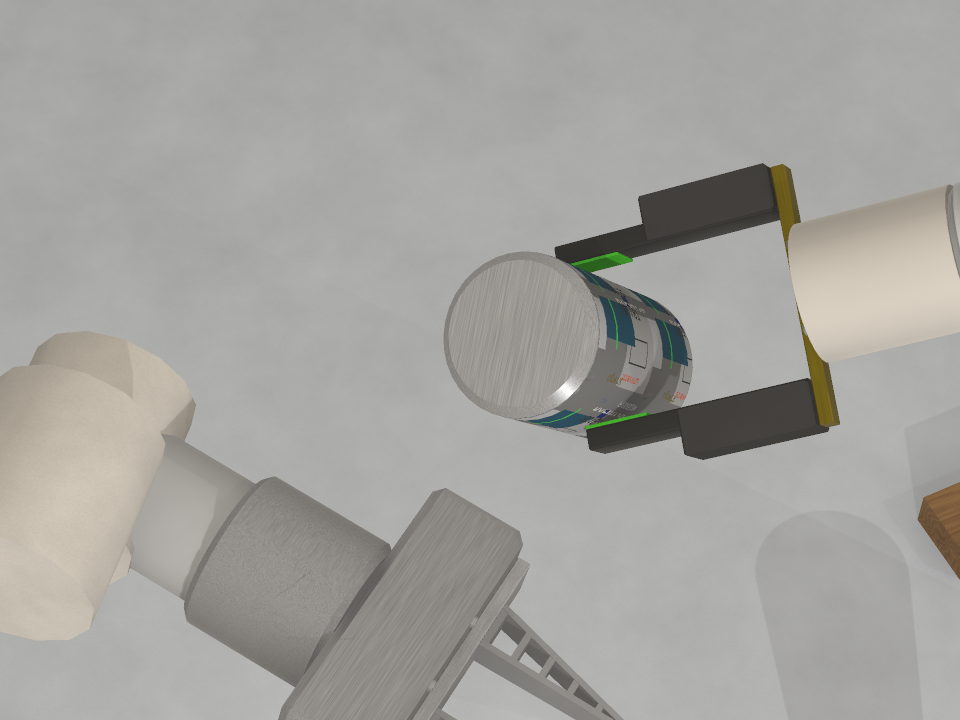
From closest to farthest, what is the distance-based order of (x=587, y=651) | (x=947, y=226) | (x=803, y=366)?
(x=947, y=226)
(x=587, y=651)
(x=803, y=366)

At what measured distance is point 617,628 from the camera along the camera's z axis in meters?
1.30

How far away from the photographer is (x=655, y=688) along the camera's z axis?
1.28m

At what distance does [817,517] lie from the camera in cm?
134.0

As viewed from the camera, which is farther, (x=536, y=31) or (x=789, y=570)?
(x=536, y=31)

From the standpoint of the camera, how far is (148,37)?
5.061 ft

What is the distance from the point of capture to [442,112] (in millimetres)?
1509

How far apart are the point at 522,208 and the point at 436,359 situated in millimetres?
119

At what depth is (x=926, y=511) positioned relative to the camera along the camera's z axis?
132.6 cm

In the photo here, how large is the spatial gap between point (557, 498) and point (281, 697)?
184 millimetres

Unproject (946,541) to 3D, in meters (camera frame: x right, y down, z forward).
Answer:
(0.240, 0.093, 1.317)

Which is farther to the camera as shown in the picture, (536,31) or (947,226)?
(536,31)

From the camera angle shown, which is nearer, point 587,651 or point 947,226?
point 947,226

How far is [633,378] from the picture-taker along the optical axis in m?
1.03

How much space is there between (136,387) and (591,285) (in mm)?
188

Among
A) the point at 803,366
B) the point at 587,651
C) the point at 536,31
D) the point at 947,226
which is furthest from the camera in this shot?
the point at 536,31

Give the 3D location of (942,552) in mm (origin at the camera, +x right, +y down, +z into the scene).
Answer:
(240, 100, 1326)

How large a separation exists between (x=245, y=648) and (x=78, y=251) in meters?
0.48

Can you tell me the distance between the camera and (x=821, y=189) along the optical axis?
1477mm

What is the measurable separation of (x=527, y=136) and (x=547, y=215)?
6.1cm

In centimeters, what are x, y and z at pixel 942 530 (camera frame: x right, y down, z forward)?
(23.8, 8.8, 131.6)

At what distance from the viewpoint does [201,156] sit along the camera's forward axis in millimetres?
1486

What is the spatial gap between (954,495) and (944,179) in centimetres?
23.7
